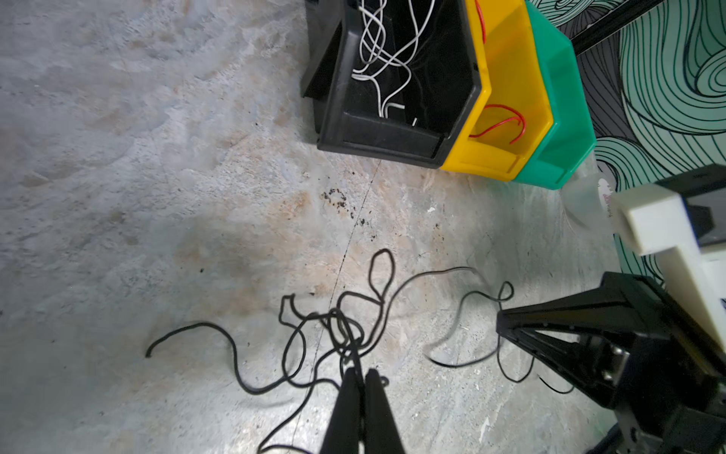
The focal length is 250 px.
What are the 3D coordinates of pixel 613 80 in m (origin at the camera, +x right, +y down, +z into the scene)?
(0.586, -0.327, 0.583)

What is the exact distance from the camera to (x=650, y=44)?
53.7cm

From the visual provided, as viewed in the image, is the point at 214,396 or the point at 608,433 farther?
the point at 608,433

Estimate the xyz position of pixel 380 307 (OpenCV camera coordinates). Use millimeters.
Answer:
(18, 56, 209)

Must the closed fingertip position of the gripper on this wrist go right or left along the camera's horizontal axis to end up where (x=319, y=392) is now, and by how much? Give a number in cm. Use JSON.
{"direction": "left", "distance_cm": 2.5}

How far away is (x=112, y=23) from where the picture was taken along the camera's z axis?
5.90 inches

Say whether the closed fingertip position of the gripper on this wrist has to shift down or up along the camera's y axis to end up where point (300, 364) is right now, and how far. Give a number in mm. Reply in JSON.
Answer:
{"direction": "down", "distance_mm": 31}

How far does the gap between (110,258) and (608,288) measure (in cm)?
32.3

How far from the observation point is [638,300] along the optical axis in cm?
17.1

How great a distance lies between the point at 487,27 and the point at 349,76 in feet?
0.82

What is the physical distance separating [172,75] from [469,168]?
0.25m

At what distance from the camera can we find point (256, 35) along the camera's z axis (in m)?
0.20

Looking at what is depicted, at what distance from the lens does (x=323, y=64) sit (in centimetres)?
16.9

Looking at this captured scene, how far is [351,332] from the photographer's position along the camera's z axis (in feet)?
0.61

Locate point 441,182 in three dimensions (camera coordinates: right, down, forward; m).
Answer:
(0.091, -0.051, 0.277)

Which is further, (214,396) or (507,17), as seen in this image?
(507,17)

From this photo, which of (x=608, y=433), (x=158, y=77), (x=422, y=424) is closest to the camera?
(x=158, y=77)

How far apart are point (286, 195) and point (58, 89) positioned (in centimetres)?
12.5

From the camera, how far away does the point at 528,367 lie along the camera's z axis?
30.0 centimetres

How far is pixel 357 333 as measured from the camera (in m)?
0.20

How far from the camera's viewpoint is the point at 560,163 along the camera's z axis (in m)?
0.35

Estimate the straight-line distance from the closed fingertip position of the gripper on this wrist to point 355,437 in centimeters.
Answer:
3.1

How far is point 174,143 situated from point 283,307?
117 millimetres

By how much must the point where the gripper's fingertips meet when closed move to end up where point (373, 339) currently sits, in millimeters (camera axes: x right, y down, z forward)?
(13, 27, 107)

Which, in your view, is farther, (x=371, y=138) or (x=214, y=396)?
(x=371, y=138)

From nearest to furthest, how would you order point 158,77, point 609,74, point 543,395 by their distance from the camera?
point 158,77
point 543,395
point 609,74

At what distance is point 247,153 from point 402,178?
140 mm
